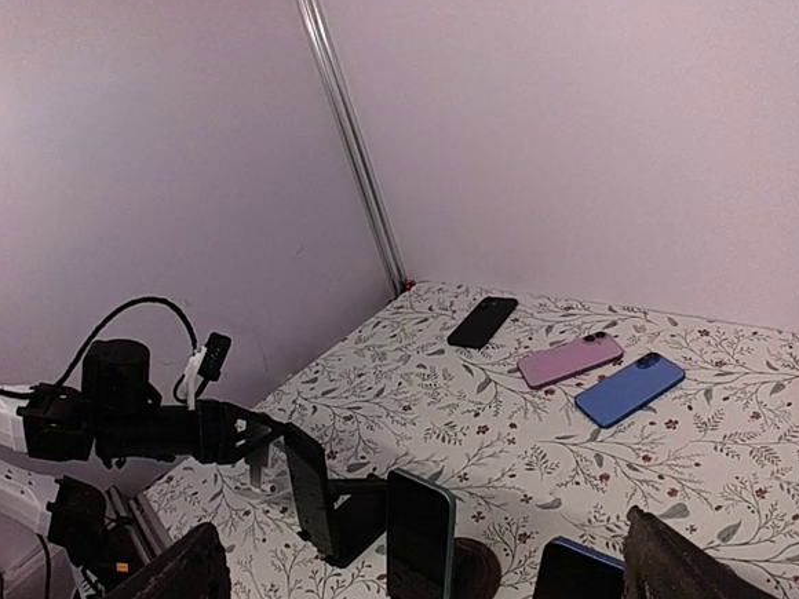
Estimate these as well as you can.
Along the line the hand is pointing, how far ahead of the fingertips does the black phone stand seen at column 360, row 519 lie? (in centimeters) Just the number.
28.2
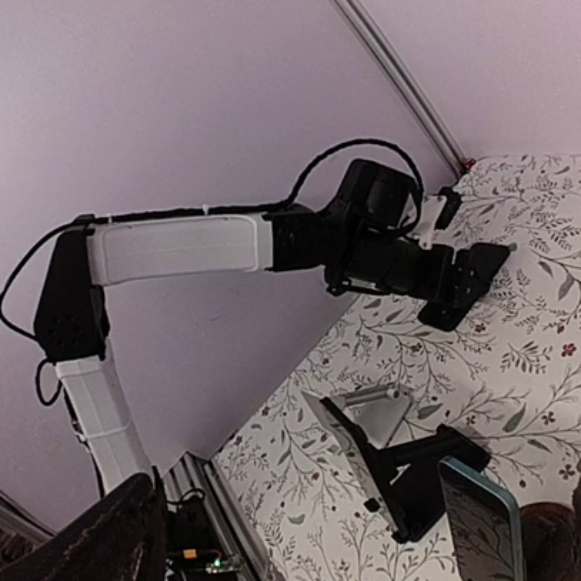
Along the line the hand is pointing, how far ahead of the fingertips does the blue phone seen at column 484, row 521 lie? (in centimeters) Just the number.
11.2
